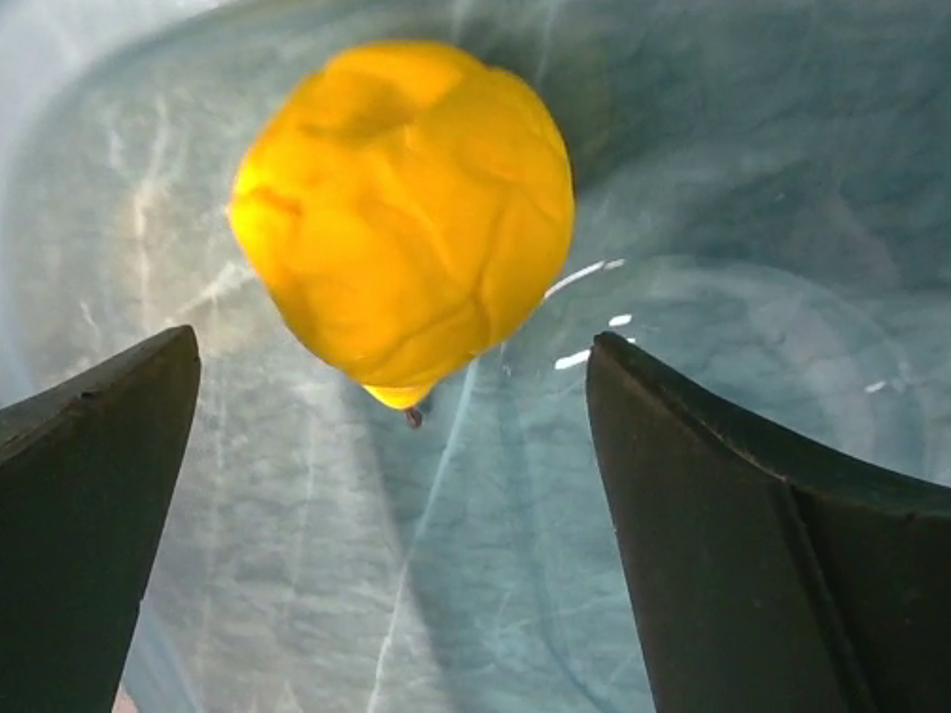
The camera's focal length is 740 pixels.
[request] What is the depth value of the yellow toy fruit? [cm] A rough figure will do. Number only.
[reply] 12
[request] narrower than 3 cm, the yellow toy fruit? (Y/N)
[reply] N
